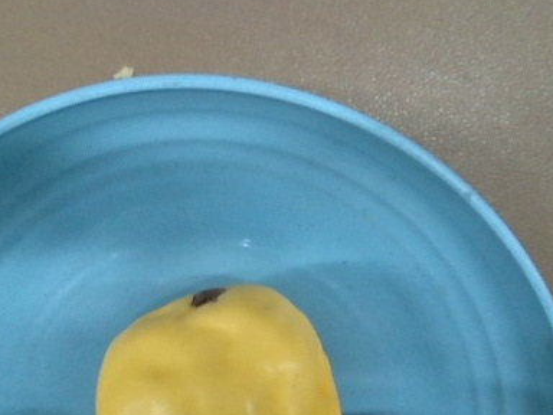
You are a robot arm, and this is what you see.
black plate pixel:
not visible
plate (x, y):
(452,291)
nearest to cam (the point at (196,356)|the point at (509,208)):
the point at (196,356)
